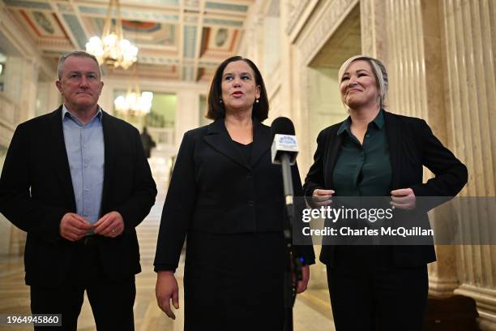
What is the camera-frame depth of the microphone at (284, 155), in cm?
99.2
